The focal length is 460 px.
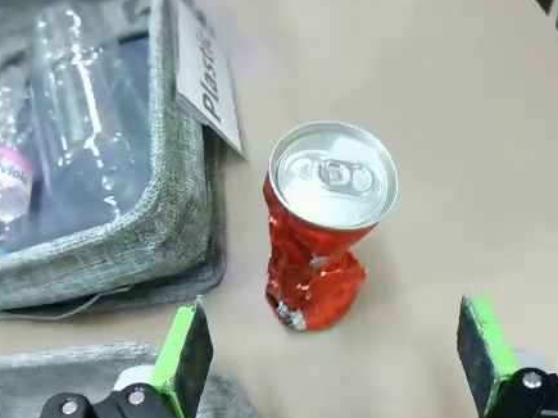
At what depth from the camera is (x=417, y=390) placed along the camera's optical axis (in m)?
0.239

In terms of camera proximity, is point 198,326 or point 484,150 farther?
point 484,150

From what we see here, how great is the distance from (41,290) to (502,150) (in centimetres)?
31.2

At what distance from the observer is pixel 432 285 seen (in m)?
0.267

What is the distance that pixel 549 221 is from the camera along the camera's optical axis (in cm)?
27.0

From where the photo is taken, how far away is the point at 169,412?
94 mm

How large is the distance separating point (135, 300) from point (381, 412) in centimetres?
16.4

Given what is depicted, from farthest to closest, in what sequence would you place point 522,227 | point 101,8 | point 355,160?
1. point 101,8
2. point 522,227
3. point 355,160

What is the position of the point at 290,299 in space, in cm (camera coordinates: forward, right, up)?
(23.4, 0.5, -4.6)

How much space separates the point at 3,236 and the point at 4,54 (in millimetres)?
216

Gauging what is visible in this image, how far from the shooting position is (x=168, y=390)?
0.106 metres

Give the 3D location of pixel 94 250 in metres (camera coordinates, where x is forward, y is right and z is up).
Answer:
(0.218, -0.092, -0.021)

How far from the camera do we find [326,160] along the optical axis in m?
0.181

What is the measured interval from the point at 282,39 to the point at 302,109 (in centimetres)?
8.6

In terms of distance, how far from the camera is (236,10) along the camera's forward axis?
0.421 meters

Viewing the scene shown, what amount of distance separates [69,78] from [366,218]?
0.904 ft

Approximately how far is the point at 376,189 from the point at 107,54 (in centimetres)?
29.8

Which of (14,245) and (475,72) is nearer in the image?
(14,245)

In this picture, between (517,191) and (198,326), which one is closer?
(198,326)

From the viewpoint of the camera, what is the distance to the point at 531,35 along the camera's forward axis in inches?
13.85

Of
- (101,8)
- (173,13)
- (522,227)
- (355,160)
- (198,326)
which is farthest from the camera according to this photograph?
(101,8)

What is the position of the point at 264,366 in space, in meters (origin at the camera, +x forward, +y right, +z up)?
(0.261, -0.009, -0.091)

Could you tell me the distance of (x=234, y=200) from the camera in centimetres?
31.7
